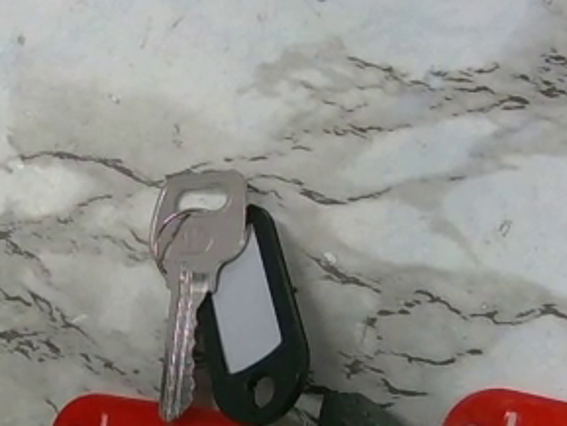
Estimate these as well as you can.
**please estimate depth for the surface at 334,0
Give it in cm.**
Approximately 17.4 cm.

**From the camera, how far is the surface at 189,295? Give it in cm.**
Approximately 15.8 cm.

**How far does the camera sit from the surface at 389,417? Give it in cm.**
Approximately 12.7 cm.

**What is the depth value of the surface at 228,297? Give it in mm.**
Approximately 154 mm.

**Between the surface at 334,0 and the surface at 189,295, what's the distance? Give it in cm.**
Approximately 7.0 cm.

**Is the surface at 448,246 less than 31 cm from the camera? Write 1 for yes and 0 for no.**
1

